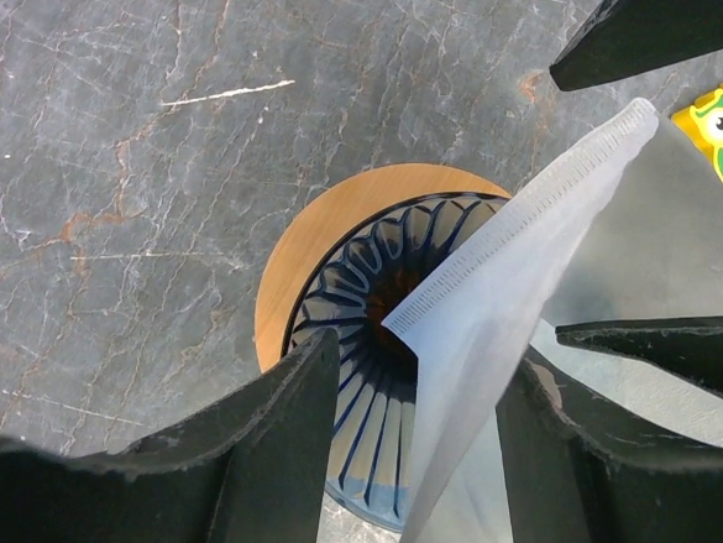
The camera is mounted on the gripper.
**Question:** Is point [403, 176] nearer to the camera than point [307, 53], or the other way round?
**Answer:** point [403, 176]

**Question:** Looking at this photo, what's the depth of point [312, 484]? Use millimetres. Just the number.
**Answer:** 115

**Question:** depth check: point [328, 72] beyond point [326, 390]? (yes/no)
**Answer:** yes

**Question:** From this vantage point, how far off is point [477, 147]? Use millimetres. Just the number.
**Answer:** 300

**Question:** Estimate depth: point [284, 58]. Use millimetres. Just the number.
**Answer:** 291

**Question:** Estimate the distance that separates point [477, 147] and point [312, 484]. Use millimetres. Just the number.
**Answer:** 231

